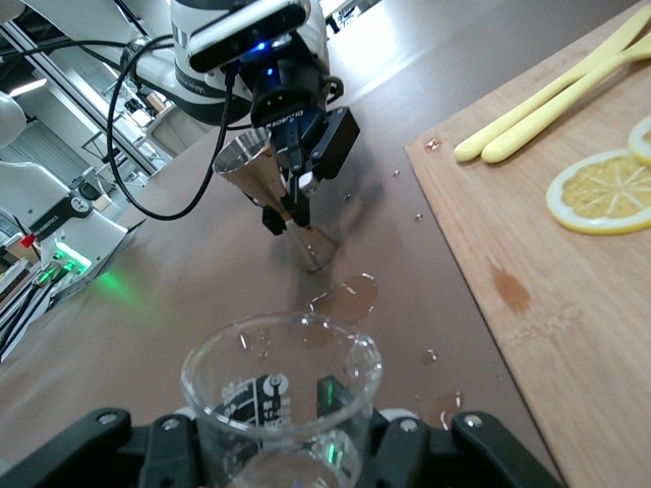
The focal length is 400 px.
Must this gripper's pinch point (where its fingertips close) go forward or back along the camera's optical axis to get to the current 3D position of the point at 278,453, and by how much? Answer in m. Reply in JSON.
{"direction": "back", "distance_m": 0.061}

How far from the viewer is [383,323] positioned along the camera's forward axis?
0.24 meters

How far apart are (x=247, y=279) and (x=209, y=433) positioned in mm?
299

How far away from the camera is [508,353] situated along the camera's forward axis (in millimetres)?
165

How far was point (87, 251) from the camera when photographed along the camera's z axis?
2.727ft

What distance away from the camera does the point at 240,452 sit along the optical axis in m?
0.10

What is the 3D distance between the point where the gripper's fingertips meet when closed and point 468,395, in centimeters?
7.8

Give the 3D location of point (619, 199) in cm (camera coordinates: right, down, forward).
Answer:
(13.6, -2.2, 18.2)

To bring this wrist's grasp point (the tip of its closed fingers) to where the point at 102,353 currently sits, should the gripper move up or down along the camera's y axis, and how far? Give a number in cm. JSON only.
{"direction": "down", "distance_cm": 7.5}

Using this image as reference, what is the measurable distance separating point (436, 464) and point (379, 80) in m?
0.62

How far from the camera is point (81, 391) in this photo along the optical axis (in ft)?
1.46

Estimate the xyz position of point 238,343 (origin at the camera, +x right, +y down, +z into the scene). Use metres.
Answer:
(-0.036, 0.039, 0.157)

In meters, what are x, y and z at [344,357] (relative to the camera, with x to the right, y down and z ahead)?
(0.006, 0.044, 0.154)

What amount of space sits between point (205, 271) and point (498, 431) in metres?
0.42

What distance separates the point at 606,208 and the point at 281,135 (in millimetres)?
230

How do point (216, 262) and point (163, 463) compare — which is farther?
point (216, 262)

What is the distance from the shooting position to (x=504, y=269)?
197 millimetres

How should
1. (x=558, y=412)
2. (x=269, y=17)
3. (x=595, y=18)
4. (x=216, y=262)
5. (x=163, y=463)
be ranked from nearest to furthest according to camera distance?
1. (x=163, y=463)
2. (x=558, y=412)
3. (x=269, y=17)
4. (x=595, y=18)
5. (x=216, y=262)

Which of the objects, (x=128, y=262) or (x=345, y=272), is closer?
(x=345, y=272)

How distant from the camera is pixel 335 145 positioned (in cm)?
30.4

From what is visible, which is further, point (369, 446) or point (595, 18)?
point (595, 18)

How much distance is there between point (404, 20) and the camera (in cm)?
84.2

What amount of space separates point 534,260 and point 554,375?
0.06 metres

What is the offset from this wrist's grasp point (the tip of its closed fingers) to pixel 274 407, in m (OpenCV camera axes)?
(-0.008, -0.003, -0.027)

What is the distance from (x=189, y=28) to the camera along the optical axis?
0.31m

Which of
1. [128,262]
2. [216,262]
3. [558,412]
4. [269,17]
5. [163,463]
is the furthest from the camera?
[128,262]

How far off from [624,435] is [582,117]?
0.20 m
